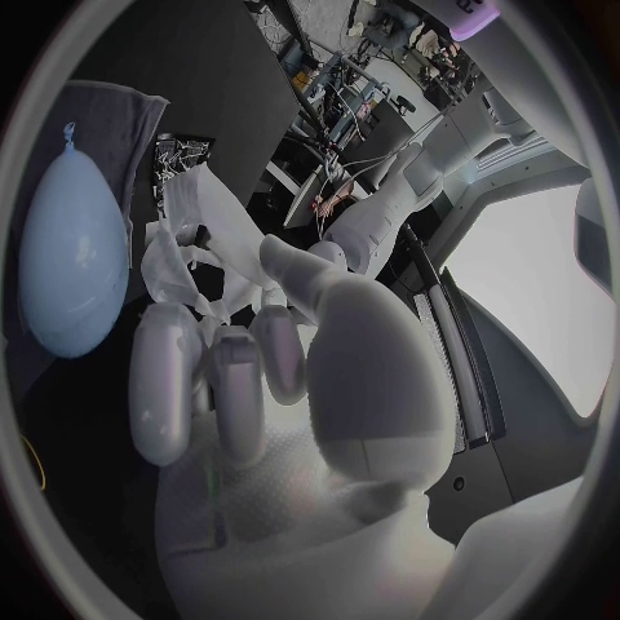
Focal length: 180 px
In camera coordinates, the point at <244, 156> has a depth of 44.1 centimetres.
Of the point at <318, 173> and the point at <308, 203>, the more remote from the camera is the point at <308, 203>.
Relative to the camera, the point at <234, 129> sits at a depth of 33.0 centimetres.
Checking the point at <255, 165> against the point at <456, 317>, the farther from the camera turns out to be the point at <255, 165>.
The camera sees the point at <237, 182> at a depth of 49.3 centimetres.
